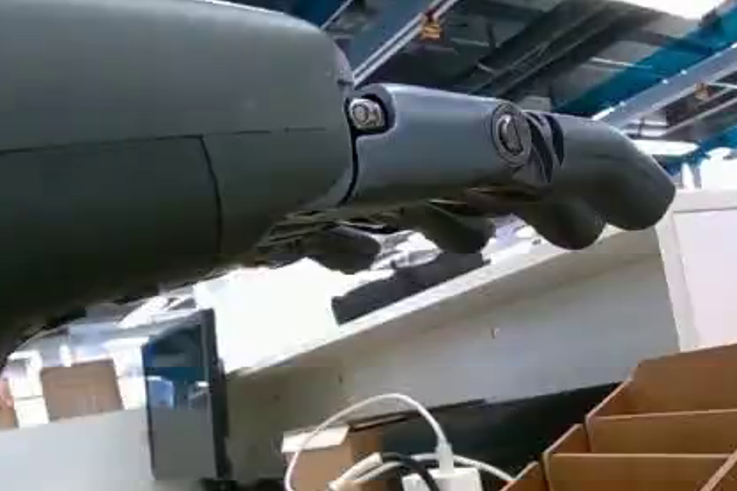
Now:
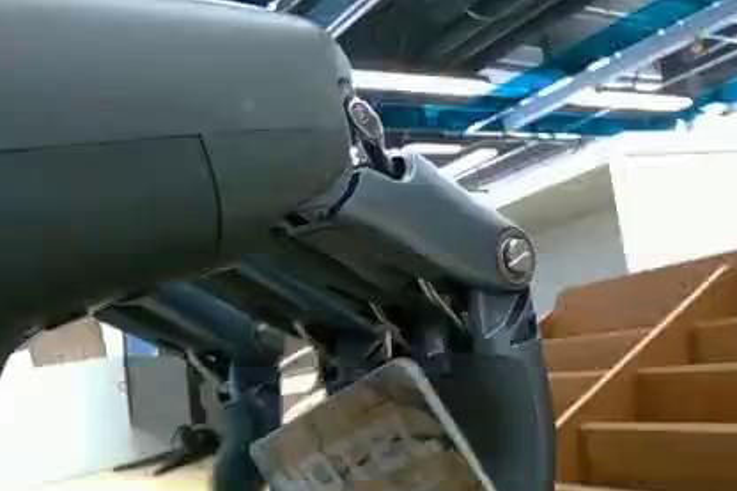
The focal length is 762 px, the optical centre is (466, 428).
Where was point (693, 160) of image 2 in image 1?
[736, 214]
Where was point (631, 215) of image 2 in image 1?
[677, 271]
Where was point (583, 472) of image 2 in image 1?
out of view
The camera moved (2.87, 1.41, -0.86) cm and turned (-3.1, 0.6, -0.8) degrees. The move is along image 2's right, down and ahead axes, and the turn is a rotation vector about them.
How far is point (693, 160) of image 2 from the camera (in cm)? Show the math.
Same point in image 1: (736, 214)
Lens distortion: small
Without the rotation = (736, 214) rotated by (3.1, -0.6, 0.8) degrees = (735, 173)
Disparity in x = 735 - 693 = 42 px
Pixels from centre = 735 - 466 = 269 px
Depth = (focal length * move right - pixels from centre * move ahead) / disparity = (762 * 2.87 - 269 * (-0.86)) / 42 = (2186.94 - (-231.34)) / 42 = 2418.28 / 42 = 57.6 cm
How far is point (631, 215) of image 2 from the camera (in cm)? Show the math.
Same point in image 1: (677, 271)
Lens distortion: small
Without the rotation = (677, 271) rotated by (3.1, -0.6, 0.8) degrees = (674, 231)
Disparity in x = 674 - 631 = 43 px
Pixels from centre = 674 - 466 = 208 px
Depth = (focal length * move right - pixels from centre * move ahead) / disparity = (762 * 2.87 - 208 * (-0.86)) / 43 = (2186.94 - (-178.88)) / 43 = 2365.82 / 43 = 55.0 cm
